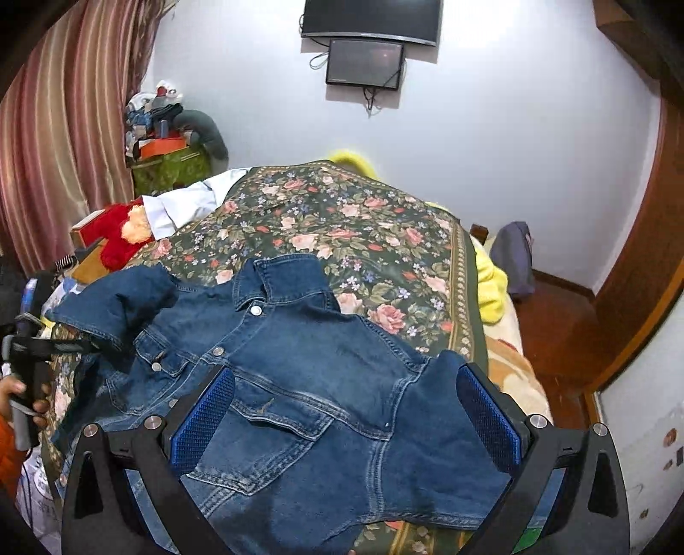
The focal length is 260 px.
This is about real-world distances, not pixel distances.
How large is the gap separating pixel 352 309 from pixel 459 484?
29.1 cm

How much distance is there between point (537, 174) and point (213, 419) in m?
1.793

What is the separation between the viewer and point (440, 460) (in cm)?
18.9

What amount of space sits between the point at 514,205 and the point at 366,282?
4.775 feet

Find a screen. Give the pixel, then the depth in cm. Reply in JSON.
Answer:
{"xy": [364, 62], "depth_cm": 100.2}

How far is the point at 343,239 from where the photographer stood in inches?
19.79

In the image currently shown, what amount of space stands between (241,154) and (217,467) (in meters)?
1.835

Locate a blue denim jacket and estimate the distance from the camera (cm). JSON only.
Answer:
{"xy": [299, 367], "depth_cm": 30.8}

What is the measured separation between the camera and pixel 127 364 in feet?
1.012

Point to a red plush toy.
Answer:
[120,239]

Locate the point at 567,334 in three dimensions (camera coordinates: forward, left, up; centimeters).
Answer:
(119.5, -141.0, -29.9)

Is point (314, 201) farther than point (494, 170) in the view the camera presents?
No

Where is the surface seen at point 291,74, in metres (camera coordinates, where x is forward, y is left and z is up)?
(1.152, 0.315, 1.268)

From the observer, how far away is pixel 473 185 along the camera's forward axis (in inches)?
53.24

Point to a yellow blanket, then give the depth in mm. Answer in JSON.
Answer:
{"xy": [492, 286], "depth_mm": 493}

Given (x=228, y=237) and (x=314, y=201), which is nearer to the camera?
(x=228, y=237)

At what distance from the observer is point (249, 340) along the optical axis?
14.04 inches

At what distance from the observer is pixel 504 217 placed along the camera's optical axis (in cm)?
140.5

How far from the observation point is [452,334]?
0.351 m

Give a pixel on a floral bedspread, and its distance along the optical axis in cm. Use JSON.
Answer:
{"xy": [364, 226], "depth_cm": 57.6}

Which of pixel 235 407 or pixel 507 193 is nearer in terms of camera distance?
pixel 235 407

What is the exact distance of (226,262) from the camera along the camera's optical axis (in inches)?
20.39
